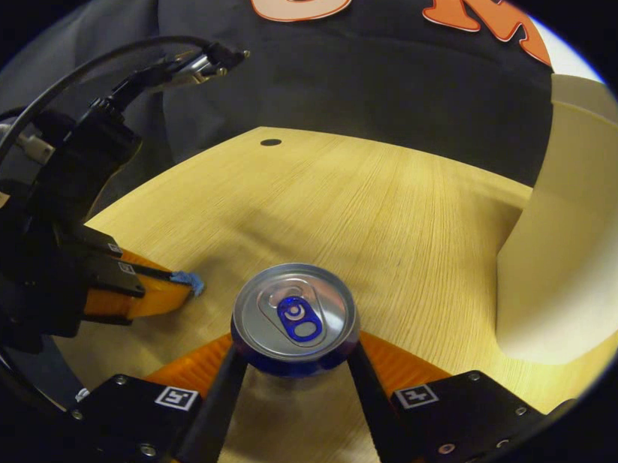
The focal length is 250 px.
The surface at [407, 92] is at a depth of 43 centimetres.
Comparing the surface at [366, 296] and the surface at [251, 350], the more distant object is the surface at [366, 296].
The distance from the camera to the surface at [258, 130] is 71 centimetres.
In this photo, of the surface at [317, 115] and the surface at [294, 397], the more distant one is the surface at [317, 115].
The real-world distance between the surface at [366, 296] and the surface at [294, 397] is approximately 13 centimetres.
